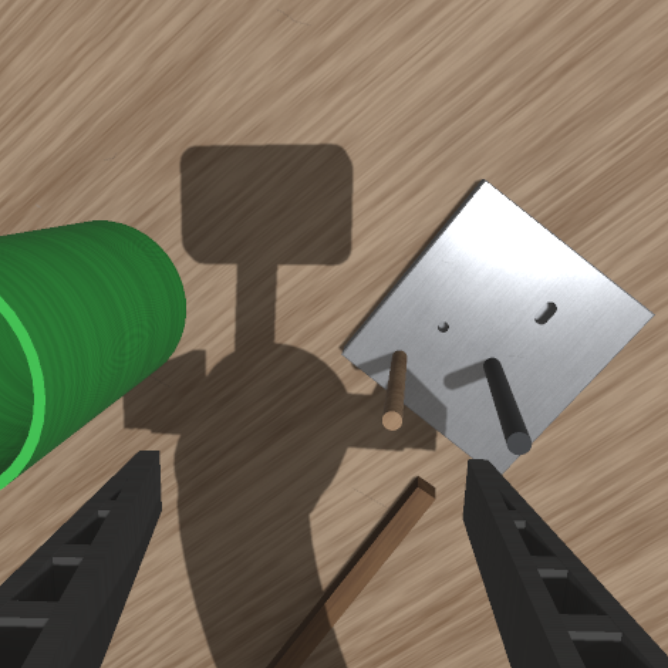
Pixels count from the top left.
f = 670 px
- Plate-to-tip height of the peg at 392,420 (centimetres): 6
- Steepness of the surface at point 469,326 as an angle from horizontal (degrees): 0
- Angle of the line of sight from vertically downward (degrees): 16
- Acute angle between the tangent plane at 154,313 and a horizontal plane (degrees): 90
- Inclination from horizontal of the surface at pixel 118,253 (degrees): 90
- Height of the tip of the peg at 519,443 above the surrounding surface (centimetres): 7
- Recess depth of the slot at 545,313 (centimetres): 1
